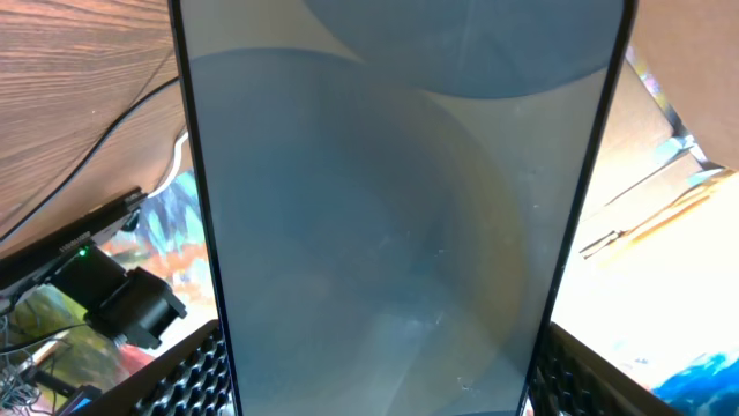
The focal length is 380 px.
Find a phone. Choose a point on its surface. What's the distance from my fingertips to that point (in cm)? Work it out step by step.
Where the fingertips would meet: at (366, 341), depth: about 9.5 cm
Phone: at (396, 117), depth: about 6.6 cm
Ahead = object depth - fingertip depth = 6.6 - 9.5 = -2.9 cm
Right of the fingertips: about 0.6 cm
Down from the fingertips: about -5.0 cm
Total distance = sqrt(ahead^2 + right^2 + down^2) = sqrt((-2.9)^2 + 0.6^2 + (-5.0)^2) = 5.8 cm
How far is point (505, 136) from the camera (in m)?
0.07
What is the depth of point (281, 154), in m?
0.07
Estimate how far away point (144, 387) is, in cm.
6.3
